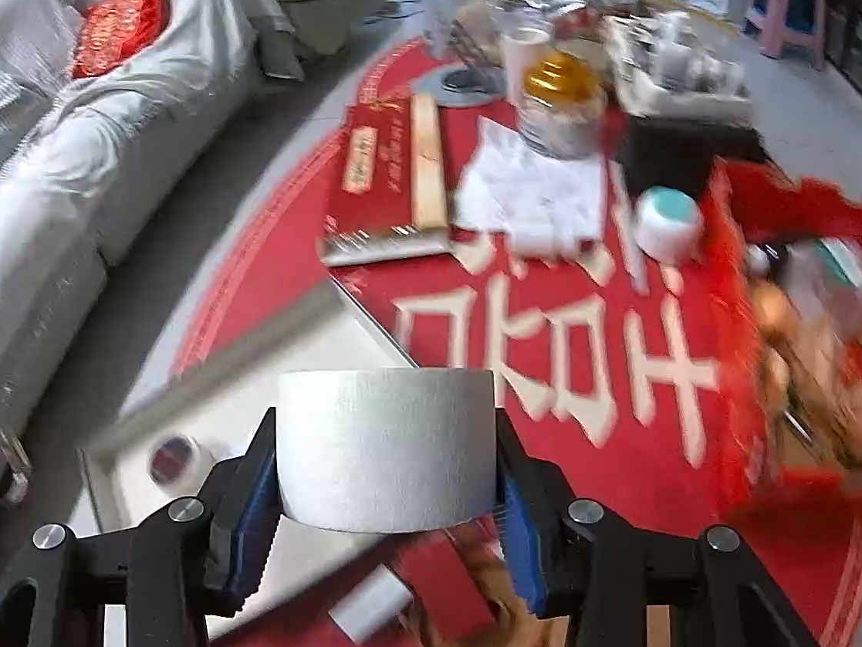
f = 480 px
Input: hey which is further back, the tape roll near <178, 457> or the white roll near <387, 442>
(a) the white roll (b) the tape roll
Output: b
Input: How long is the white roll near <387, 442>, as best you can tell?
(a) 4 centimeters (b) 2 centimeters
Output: a
